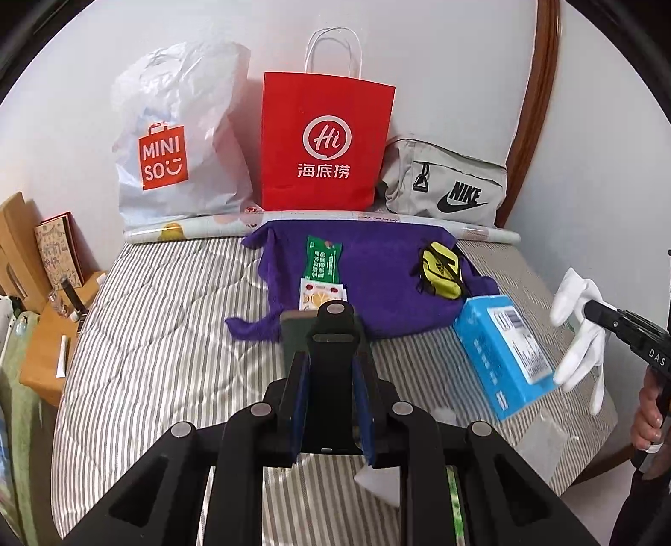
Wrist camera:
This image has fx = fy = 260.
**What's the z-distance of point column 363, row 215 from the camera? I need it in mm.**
It's about 465 millimeters away.

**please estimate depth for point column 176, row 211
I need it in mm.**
Roughly 371 millimeters from the viewpoint.

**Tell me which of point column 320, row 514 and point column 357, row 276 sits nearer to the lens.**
That's point column 320, row 514.

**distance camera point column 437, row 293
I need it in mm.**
Roughly 368 millimeters.

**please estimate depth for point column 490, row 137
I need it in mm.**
593 millimeters or so.

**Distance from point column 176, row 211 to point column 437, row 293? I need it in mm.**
Looks like 436 millimeters.

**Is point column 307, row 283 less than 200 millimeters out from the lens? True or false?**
false

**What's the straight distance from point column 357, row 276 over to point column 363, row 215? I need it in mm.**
They're about 135 millimeters apart.

